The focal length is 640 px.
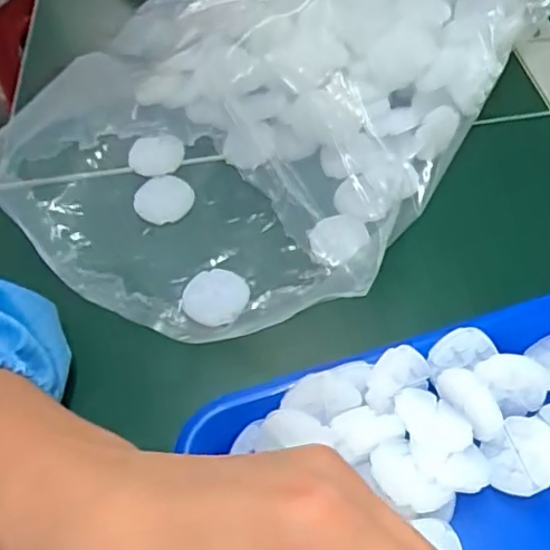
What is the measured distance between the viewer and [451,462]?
267 mm

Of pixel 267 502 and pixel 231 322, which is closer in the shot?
pixel 267 502

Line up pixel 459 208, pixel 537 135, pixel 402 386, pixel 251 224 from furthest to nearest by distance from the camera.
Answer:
pixel 459 208, pixel 537 135, pixel 251 224, pixel 402 386

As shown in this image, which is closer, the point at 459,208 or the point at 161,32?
the point at 161,32

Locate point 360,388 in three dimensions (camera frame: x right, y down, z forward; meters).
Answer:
(0.040, 0.052, 0.290)

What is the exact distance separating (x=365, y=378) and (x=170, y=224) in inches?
7.28

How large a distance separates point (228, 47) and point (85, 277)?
0.638 ft

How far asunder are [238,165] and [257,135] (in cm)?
2.7

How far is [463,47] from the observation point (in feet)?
1.39

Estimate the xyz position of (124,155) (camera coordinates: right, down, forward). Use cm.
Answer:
(-10.4, -8.4, 45.8)

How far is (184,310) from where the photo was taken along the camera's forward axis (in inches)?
14.46

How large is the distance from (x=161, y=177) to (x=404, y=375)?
0.23 m

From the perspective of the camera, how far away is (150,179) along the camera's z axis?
440 millimetres

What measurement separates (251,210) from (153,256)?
68 mm

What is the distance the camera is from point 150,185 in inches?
17.16

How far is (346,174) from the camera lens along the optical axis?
16.33 inches

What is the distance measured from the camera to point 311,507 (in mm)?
166

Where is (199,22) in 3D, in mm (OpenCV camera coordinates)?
(-52, -176, 453)

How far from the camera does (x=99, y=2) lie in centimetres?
67.9

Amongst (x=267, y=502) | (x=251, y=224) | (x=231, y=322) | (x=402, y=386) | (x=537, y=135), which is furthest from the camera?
(x=537, y=135)

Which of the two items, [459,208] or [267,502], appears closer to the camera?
[267,502]

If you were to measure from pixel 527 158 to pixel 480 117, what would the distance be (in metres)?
0.06

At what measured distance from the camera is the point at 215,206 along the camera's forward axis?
421mm
